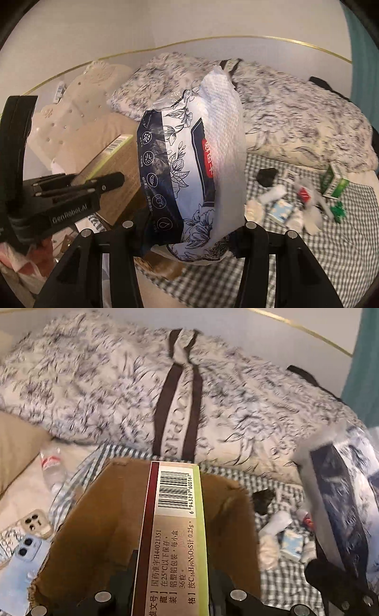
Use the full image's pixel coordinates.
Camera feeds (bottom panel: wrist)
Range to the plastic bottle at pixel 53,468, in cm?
~44.5 centimetres
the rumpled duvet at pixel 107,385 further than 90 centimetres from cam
no
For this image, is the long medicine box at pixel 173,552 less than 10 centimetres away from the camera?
yes
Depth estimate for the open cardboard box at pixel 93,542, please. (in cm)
~28.0 centimetres
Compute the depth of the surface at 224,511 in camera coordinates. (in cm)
~35.3 centimetres
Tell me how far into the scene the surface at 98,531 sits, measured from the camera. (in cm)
~29.5 centimetres
